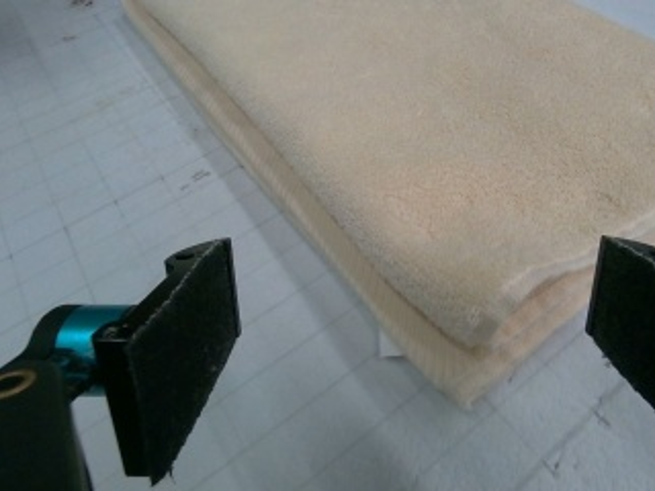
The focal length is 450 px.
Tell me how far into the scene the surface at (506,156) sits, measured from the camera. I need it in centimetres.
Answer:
~17 centimeters
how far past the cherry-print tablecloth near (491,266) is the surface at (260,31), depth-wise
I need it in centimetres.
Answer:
I don't see the cherry-print tablecloth anywhere in the frame.
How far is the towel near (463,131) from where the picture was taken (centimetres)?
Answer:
~18 centimeters
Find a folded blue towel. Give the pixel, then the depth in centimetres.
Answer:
There isn't a folded blue towel in this view.
